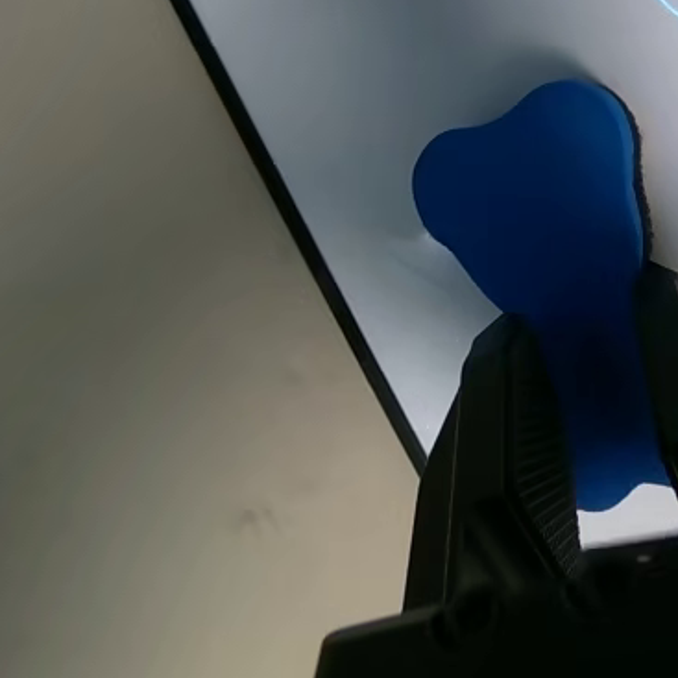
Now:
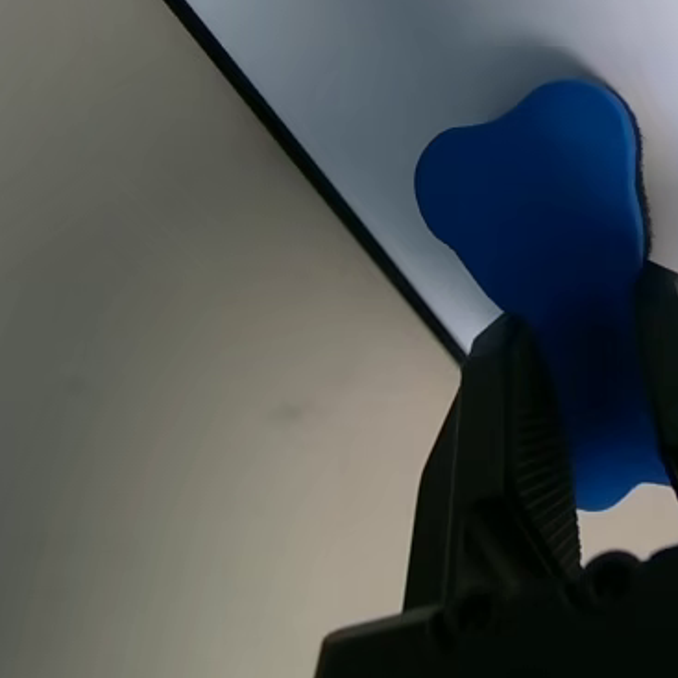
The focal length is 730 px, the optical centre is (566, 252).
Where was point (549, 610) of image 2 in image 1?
on the gripper
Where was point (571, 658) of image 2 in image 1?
on the gripper
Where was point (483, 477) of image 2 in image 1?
on the gripper
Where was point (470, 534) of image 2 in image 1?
on the gripper
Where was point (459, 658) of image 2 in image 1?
on the gripper
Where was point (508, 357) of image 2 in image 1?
on the gripper
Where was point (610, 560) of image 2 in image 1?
on the gripper
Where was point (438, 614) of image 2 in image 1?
on the gripper
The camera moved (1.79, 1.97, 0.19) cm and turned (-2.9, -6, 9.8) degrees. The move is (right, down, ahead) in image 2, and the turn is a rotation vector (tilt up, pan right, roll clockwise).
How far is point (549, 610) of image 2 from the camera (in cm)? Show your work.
In image 1: it moves with the camera, so can't triangulate
Depth by eye: about 6.5 cm
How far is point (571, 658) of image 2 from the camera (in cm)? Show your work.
In image 1: it moves with the camera, so can't triangulate
Depth by eye: about 6.1 cm
